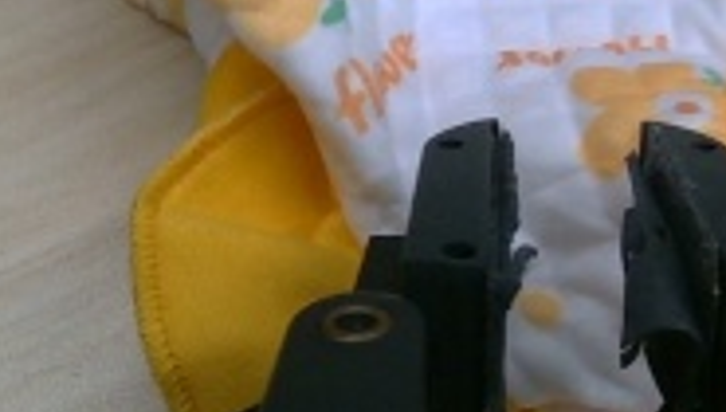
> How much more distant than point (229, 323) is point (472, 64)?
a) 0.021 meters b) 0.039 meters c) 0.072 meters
a
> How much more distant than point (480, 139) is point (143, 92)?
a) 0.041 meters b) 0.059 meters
b
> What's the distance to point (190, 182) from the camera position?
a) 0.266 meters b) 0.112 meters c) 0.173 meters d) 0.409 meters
b
